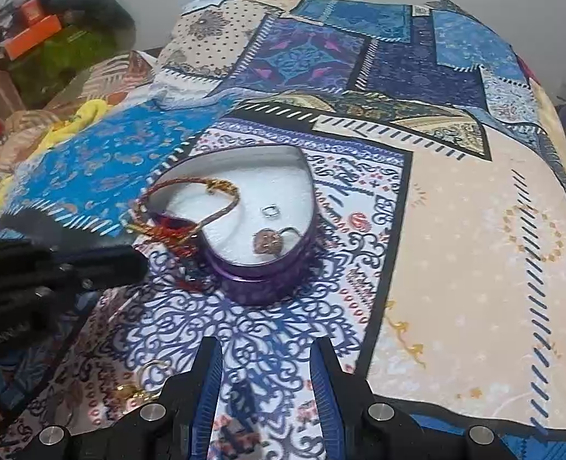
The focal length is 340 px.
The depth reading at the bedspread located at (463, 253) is 7.5 in.
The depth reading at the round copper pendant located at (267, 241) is 6.5 in.
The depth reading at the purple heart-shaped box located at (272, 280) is 6.4 in.
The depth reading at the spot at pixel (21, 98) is 53.1 in.
